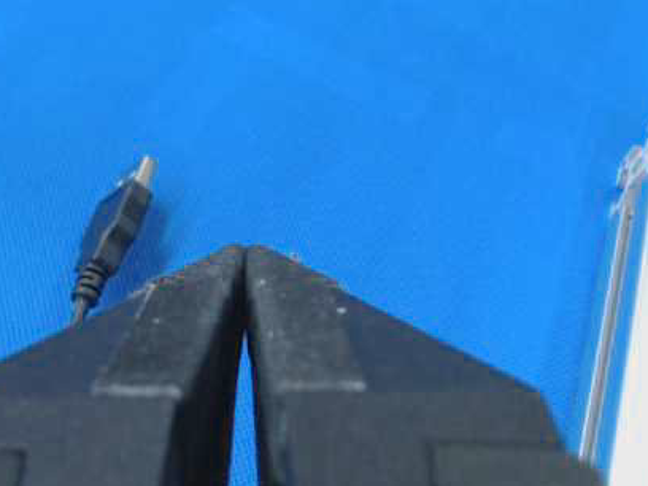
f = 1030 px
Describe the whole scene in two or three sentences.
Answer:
The view looks down past two dark, scuffed gripper fingers at a bright blue surface. A black cable end with a metal tip lies on the left, pointing away from the gripper. Along the right edge is part of a clear, shiny-edged object with a white area beside it.
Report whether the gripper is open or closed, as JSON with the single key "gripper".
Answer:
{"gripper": "closed"}
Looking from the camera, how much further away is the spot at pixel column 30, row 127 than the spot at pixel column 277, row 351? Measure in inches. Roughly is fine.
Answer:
Estimated 7 in.
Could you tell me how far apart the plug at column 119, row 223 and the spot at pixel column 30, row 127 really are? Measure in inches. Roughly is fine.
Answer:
Just about 2 in.
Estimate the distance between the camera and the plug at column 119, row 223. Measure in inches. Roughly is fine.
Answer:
Estimated at 10 in.
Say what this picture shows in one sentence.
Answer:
A dark gripper is held over a bright blue surface, with a black cable connector lying to the left and a clear and white object at the right edge.
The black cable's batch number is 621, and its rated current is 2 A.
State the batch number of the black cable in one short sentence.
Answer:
The black cable's batch number is 621.
